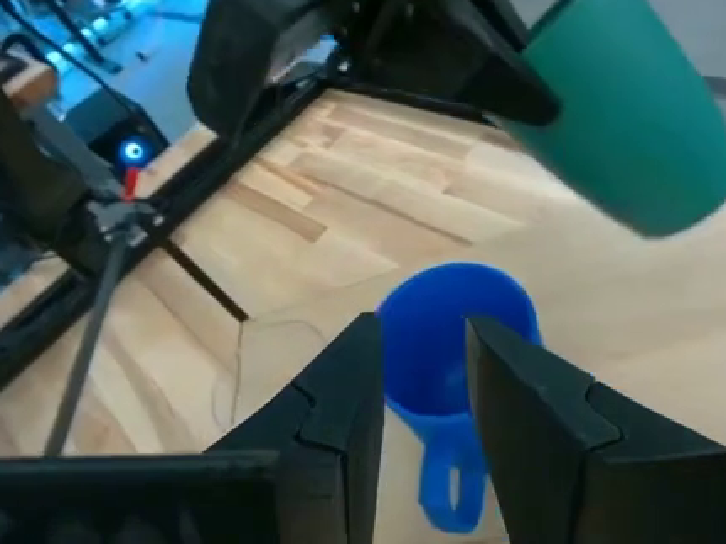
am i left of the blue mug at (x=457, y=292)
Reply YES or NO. YES
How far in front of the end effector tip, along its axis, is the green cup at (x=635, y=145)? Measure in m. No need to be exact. 0.12 metres
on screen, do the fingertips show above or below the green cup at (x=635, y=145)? Below
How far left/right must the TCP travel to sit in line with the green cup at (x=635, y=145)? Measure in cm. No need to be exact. Right: 9 centimetres
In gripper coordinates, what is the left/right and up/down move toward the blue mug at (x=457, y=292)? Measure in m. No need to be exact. Right: 0.03 metres, then down: 0.07 metres
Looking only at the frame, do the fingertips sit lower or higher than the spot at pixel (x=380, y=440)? Higher
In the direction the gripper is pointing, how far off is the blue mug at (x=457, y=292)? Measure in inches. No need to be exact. 7 inches
